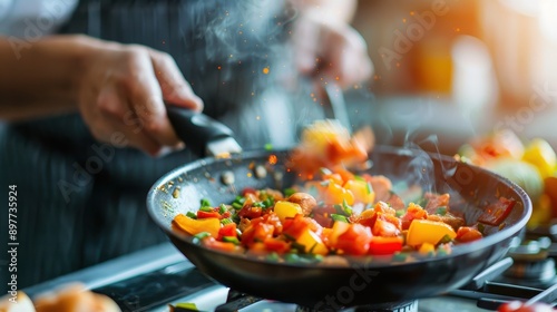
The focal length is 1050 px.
Measure the yellow bell pepper piece at (428, 232) for me, longest side.
A. 4 centimetres B. 2 centimetres
Answer: A.
The yellow bell pepper piece at (428, 232) from the cooking utensil at (354, 272), distance?
A. 21 centimetres B. 10 centimetres C. 88 centimetres D. 43 centimetres
Answer: B.
